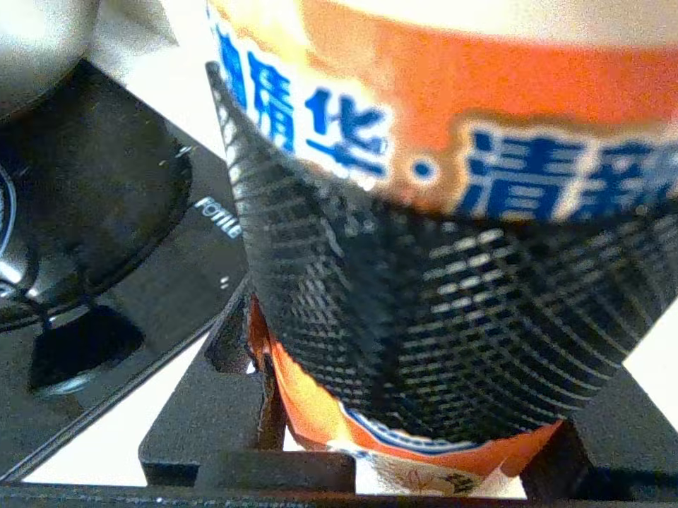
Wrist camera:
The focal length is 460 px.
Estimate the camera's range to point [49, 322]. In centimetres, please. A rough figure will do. about 17cm
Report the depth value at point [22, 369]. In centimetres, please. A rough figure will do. about 16cm
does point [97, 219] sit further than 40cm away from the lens no
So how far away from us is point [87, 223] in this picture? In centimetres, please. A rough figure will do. about 20cm
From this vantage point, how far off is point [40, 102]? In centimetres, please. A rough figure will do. about 28cm
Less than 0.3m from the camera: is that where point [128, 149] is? yes
